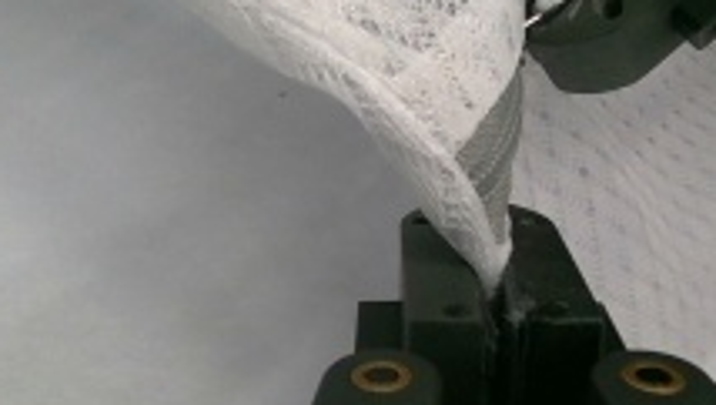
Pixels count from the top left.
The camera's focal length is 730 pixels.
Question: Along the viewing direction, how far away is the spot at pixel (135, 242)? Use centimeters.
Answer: Approximately 11.5 centimeters.

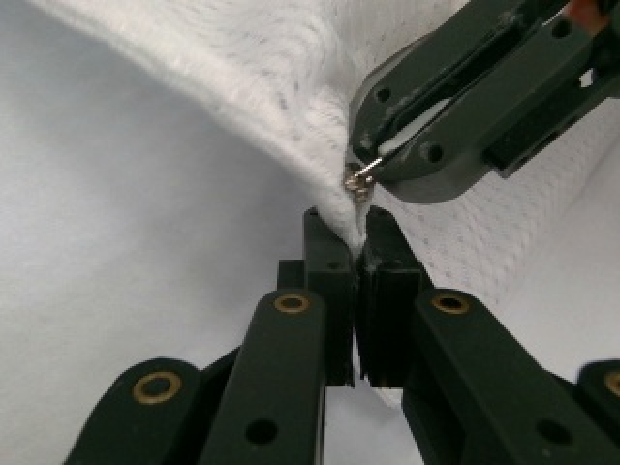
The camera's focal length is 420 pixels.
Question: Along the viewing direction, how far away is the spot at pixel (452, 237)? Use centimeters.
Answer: Approximately 14.4 centimeters.

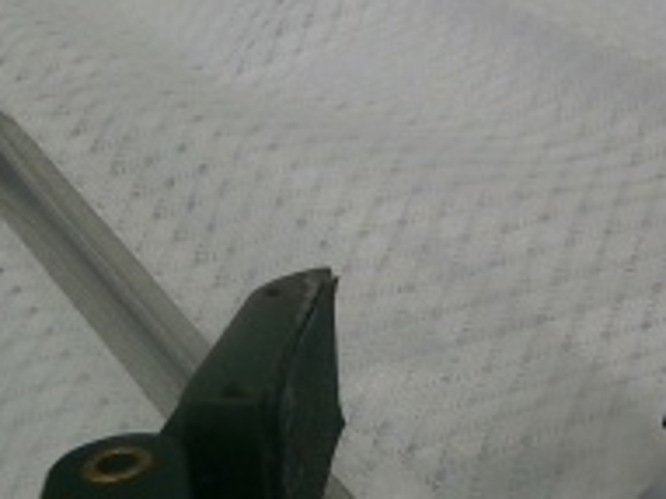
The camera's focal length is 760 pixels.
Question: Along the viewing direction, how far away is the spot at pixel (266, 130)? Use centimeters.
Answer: Approximately 17.9 centimeters.

